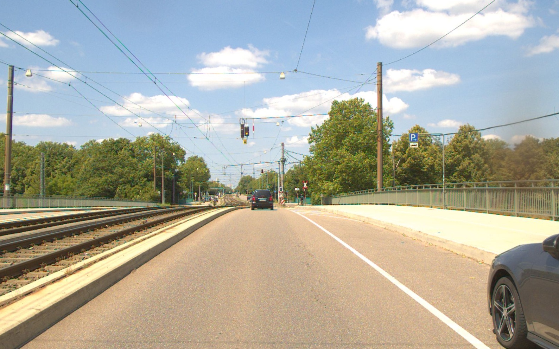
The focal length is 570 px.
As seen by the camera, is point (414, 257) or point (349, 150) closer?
point (414, 257)

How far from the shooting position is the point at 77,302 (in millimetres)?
6688

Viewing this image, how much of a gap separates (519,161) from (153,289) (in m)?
77.3

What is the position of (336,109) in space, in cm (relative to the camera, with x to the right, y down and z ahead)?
(785, -850, 7828)

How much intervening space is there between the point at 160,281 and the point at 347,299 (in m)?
2.95

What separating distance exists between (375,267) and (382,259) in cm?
125

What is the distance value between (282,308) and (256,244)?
7.19m

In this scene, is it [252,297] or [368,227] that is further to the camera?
[368,227]

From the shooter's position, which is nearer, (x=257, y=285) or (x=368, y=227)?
(x=257, y=285)

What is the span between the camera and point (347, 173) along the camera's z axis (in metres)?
74.5

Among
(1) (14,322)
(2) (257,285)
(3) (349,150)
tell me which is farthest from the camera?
(3) (349,150)

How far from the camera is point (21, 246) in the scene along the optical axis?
11.9 m

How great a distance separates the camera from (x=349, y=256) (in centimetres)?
1174

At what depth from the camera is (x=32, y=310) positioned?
5.75 metres

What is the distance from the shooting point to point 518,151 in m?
78.3

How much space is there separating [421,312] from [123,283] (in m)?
4.33

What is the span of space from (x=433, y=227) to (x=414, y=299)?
9.36 metres

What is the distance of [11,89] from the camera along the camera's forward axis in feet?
155

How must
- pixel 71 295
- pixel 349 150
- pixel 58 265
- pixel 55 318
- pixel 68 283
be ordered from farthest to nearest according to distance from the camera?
pixel 349 150 > pixel 58 265 > pixel 68 283 > pixel 71 295 > pixel 55 318

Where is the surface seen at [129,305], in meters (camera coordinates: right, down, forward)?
(-1.82, 1.51, 6.88)

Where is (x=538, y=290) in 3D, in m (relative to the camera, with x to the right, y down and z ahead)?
(2.16, 0.92, 4.72)

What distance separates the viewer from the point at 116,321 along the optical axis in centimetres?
622

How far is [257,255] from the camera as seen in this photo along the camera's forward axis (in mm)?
11798
